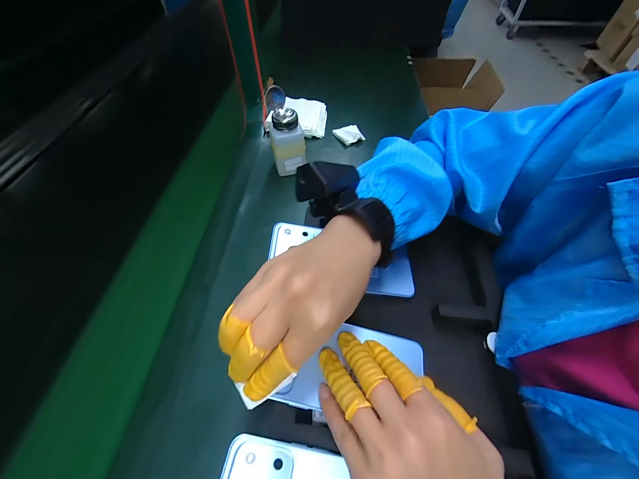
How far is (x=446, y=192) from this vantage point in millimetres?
256

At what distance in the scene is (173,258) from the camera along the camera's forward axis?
1.502 feet

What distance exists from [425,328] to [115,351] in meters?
0.420

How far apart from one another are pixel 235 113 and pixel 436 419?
550 mm

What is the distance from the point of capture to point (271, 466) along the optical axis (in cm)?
19.4

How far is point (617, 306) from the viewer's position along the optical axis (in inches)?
6.62

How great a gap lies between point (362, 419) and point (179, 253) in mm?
408

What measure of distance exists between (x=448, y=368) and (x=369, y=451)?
14.6cm

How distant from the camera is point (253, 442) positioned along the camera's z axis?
7.89 inches

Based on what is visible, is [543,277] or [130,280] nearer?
[543,277]

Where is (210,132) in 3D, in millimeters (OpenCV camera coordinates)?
(-203, -201, 502)

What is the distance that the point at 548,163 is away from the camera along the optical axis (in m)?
0.228

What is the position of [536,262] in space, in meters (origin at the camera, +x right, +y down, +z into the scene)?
(0.217, 0.023, 0.268)

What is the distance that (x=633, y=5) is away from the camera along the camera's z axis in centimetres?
150.3

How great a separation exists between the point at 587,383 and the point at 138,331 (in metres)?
0.507

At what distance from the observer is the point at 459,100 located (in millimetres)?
1092

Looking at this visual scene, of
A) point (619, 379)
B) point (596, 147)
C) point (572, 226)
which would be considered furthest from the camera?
point (572, 226)

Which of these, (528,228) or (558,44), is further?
(558,44)

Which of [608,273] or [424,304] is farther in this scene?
[424,304]

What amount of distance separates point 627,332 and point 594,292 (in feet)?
0.088

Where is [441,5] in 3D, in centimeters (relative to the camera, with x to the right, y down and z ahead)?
(36.0, -69.3, 79.6)

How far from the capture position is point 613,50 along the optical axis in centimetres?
155.1

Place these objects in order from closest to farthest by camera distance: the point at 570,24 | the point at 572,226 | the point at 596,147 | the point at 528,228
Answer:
the point at 596,147, the point at 572,226, the point at 528,228, the point at 570,24
